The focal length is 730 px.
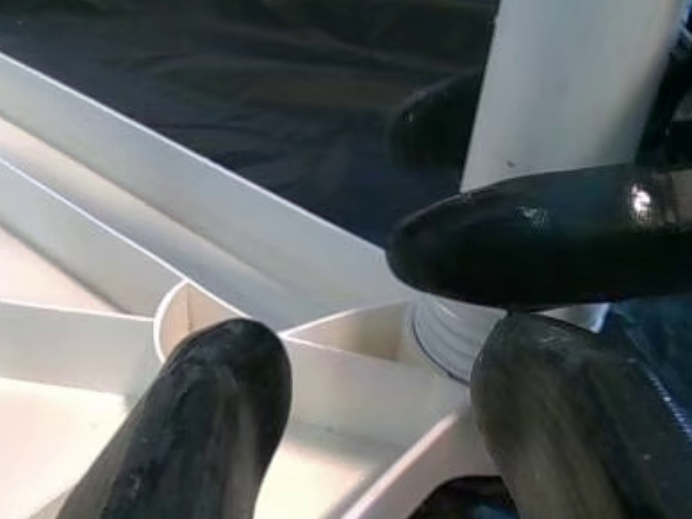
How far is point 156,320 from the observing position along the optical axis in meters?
0.181

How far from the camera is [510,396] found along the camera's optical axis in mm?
88

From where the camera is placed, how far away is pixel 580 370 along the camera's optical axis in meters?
0.074

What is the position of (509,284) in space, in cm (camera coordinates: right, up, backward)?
(3.0, -0.5, -13.5)

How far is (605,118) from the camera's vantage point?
146 mm

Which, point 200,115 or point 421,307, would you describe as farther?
point 200,115

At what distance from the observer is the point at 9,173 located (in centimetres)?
23.9

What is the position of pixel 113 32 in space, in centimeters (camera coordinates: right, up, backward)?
(-13.8, 13.4, -43.9)

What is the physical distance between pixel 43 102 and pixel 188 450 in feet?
0.890

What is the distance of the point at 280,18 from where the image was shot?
44.7 centimetres

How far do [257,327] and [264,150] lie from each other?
9.56 inches

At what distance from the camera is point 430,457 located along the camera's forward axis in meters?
0.157

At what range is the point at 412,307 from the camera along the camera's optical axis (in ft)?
0.624

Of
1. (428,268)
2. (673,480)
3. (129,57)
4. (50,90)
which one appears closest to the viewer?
(673,480)

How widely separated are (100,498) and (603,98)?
0.121 m

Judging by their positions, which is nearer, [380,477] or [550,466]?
[550,466]

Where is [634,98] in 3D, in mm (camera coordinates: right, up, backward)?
(56, 31, -146)

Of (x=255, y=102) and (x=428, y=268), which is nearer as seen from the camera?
(x=428, y=268)

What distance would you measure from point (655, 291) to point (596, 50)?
0.046m

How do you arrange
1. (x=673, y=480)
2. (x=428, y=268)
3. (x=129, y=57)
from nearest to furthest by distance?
(x=673, y=480) < (x=428, y=268) < (x=129, y=57)

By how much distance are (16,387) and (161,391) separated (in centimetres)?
14.2

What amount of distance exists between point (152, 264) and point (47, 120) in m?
0.127

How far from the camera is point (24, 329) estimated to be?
0.188 metres
